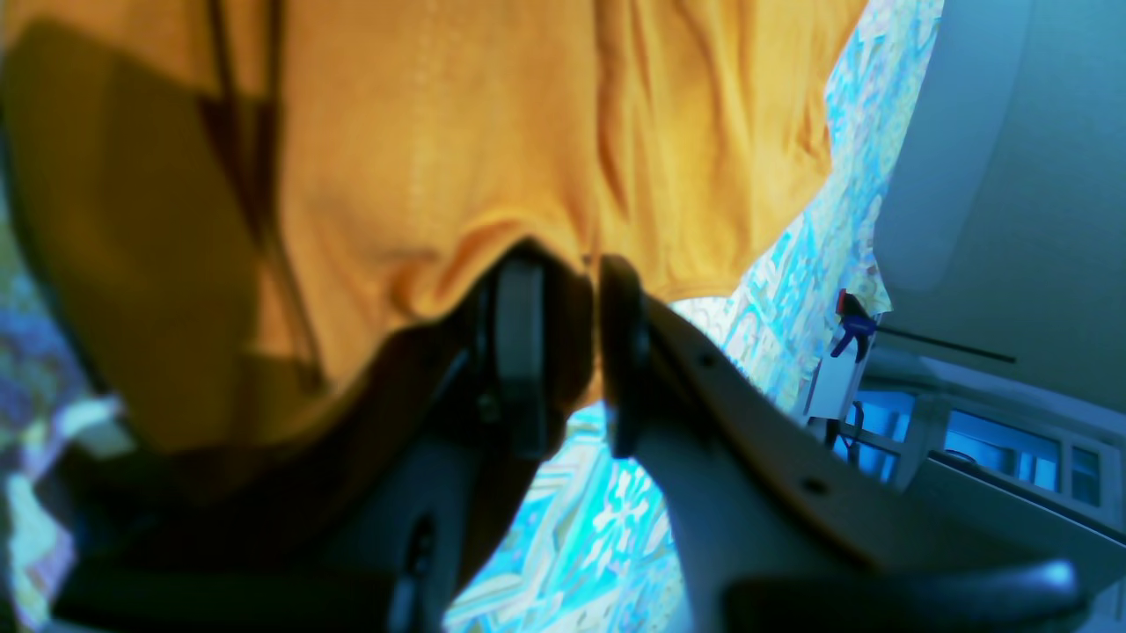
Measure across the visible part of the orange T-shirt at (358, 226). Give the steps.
Physical size ≈ 23.1 cm
Edges: (26, 226), (785, 226)
Size in pixels = 785 − 26 = 759 px
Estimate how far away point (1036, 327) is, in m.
0.606
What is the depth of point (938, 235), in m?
0.631
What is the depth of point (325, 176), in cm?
7.3
